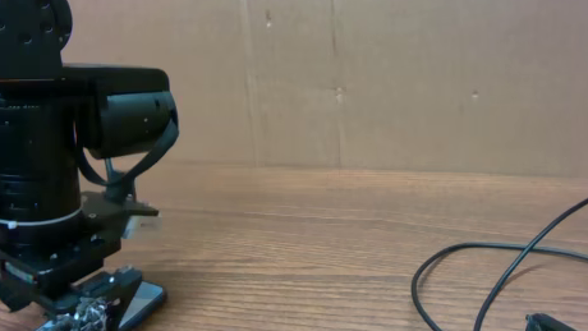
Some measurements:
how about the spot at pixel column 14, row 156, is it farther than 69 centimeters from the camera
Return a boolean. False
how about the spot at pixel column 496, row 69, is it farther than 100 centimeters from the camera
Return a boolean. False
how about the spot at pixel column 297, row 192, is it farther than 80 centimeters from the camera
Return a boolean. False
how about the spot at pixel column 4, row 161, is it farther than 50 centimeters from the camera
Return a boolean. False
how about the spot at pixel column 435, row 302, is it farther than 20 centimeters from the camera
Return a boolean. True
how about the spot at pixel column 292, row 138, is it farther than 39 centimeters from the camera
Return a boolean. True
